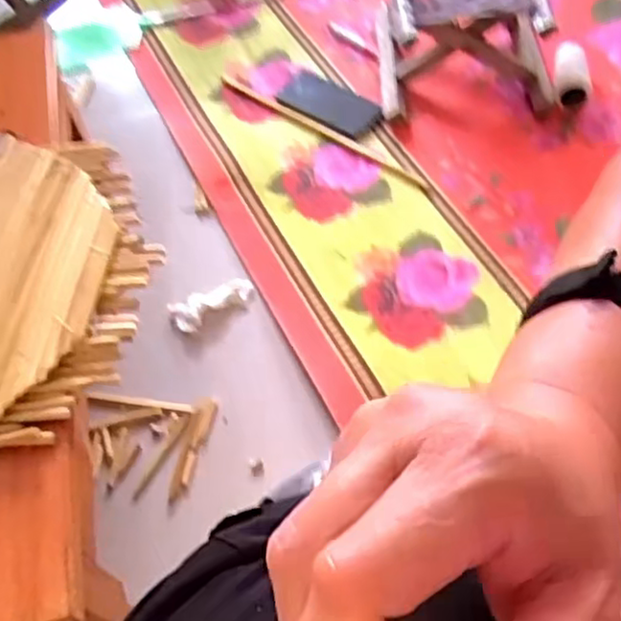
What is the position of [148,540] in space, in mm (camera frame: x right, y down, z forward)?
(-169, 242, 761)

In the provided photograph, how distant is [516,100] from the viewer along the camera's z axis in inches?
41.30

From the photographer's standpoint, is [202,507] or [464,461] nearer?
[464,461]

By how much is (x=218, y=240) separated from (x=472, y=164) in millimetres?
372

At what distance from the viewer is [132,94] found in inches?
43.89

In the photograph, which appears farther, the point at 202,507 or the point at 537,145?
the point at 537,145

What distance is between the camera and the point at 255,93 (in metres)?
1.099

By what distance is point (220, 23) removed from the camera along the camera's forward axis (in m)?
1.191

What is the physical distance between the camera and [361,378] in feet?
2.641

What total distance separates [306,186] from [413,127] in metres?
0.177

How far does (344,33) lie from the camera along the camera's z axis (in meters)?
1.109

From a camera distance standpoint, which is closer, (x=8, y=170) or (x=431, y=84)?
(x=8, y=170)

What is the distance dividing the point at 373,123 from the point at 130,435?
0.557 meters

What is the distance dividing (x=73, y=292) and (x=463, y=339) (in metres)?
0.436

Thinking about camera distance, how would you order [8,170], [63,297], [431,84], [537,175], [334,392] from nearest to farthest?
1. [63,297]
2. [8,170]
3. [334,392]
4. [537,175]
5. [431,84]

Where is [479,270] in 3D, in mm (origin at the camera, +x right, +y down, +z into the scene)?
(219, -51, 874)

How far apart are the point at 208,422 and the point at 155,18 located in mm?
763

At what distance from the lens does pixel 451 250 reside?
35.30 inches

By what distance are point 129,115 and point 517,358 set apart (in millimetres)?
964

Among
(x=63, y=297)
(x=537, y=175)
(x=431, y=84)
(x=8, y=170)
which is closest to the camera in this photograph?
(x=63, y=297)

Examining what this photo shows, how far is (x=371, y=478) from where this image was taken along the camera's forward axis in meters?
0.166

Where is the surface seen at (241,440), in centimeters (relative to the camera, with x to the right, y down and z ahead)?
(-7.5, 14.6, 79.9)

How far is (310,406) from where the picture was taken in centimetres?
80.5
